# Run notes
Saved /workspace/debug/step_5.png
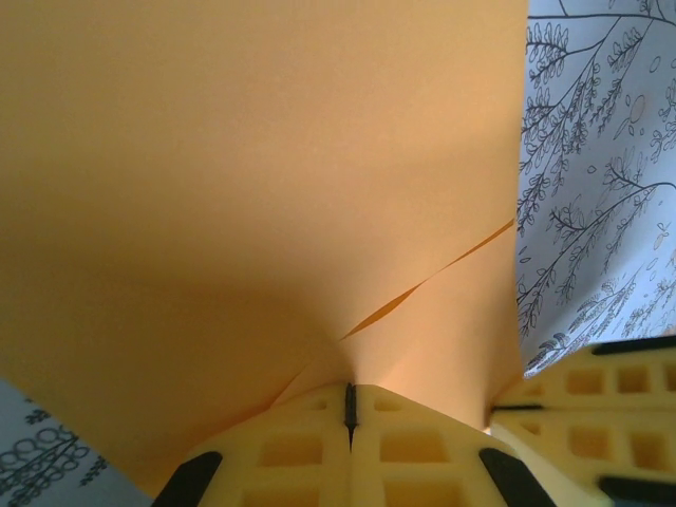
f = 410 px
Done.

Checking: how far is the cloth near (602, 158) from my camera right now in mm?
Approximately 130 mm
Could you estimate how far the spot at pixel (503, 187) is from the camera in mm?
Approximately 103 mm
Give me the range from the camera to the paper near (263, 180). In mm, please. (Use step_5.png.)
Approximately 65 mm
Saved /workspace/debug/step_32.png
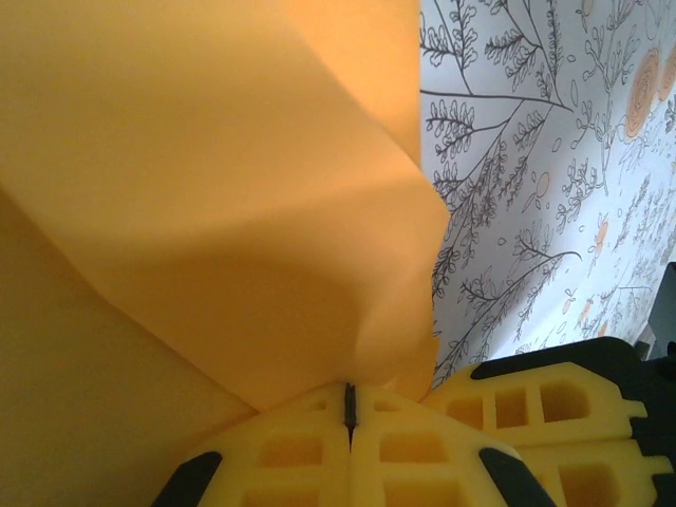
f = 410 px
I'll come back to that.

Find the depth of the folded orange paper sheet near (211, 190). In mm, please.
Approximately 58 mm
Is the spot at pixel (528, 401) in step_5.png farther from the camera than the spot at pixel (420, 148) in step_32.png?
Yep
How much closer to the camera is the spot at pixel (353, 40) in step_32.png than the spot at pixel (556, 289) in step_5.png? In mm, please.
76 mm
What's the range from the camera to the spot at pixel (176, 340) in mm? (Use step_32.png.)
Approximately 61 mm
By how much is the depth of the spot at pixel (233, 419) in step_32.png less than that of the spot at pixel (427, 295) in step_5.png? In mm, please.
25 mm
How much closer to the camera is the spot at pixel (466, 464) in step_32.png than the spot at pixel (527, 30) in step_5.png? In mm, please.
30 mm
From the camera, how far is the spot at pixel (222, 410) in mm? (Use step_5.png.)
Approximately 75 mm
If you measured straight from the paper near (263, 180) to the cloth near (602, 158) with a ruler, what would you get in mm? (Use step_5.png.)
Approximately 118 mm
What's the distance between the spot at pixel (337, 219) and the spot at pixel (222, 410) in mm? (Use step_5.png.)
Approximately 41 mm
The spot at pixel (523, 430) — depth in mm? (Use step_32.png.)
Approximately 91 mm
